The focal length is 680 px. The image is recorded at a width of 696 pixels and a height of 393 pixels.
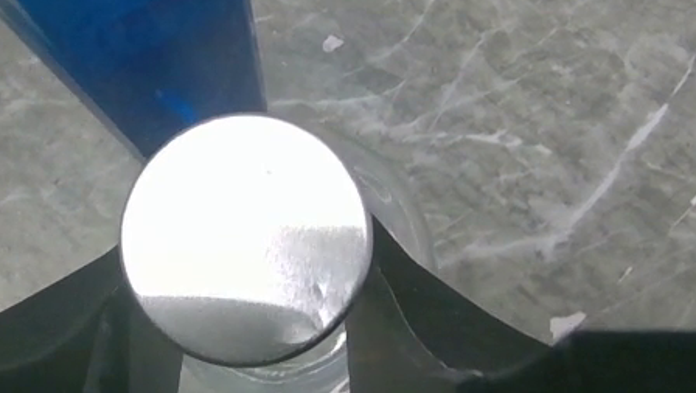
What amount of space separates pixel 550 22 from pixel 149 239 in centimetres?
31.4

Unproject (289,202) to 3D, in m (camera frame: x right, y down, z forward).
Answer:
(-0.008, 0.001, 0.092)

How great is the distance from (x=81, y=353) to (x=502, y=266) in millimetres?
278

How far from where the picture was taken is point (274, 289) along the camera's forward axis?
0.090 metres

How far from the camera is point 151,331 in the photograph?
9.9 centimetres

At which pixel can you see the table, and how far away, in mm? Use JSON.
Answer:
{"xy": [631, 0], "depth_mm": 362}

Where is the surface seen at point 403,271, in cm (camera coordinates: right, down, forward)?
(0.8, 1.1, 10.5)

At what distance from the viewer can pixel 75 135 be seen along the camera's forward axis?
0.329m

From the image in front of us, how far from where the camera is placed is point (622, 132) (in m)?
0.348

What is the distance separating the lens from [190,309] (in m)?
0.088

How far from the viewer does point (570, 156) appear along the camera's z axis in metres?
0.344

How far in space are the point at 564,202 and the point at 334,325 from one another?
10.67 inches

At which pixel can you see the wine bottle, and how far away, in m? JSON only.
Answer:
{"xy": [247, 232], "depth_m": 0.090}

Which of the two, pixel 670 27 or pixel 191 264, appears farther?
pixel 670 27

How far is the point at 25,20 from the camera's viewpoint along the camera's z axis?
146 mm

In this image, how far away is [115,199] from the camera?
1.064ft

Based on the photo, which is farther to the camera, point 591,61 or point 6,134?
point 591,61

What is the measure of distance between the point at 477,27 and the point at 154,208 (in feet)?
0.967

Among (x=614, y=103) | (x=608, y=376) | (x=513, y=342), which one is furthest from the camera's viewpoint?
(x=614, y=103)
